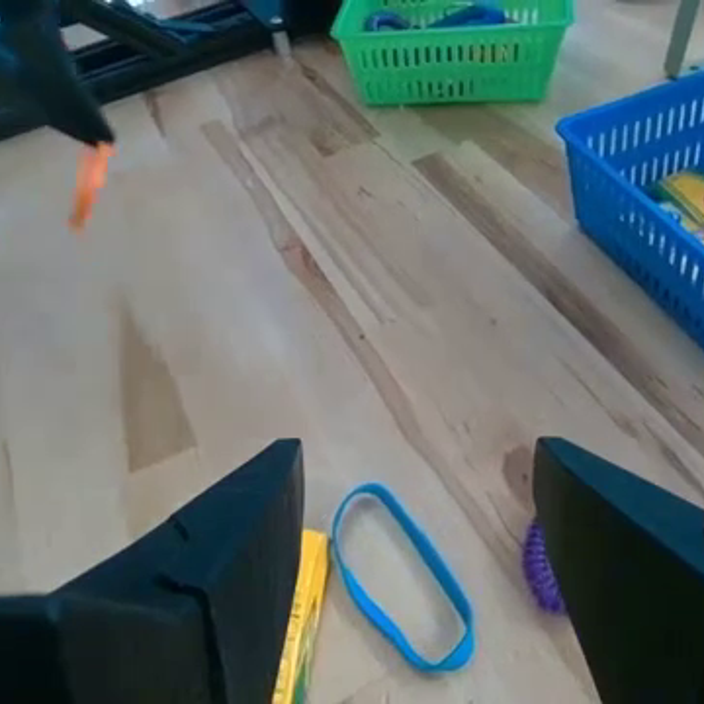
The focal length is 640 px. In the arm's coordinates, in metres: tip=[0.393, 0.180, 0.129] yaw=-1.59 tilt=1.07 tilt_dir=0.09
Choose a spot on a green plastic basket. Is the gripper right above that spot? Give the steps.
Green plastic basket: pixel (460, 65)
Going straight down, the gripper lands at: (482, 667)
Offset right in the image ≈ 0.027 m (as if seen from straight overhead; perspective puts the point's pixel left of the landing spot)
Offset up in the image ≈ 0.356 m
Image right, in the arm's axes = (cos(yaw), sin(yaw)) = (cos(-1.59), sin(-1.59)) = (-0.019, -1.000)
Image up, in the arm's axes = (-sin(yaw), cos(yaw)) = (1.000, -0.019)
Move = offset right * image right + offset up * image up = 0.027 * (-0.019, -1.000) + 0.356 * (1.000, -0.019) = (0.355, -0.034) m
New position = tip + move = (0.393, 0.180) + (0.355, -0.034) = (0.748, 0.146) m
Length of the move = sqrt(0.355^2 + (-0.034)^2) = 0.357 m
Lined up (within 0.02 m)? 0.357 >= 0.02, so no
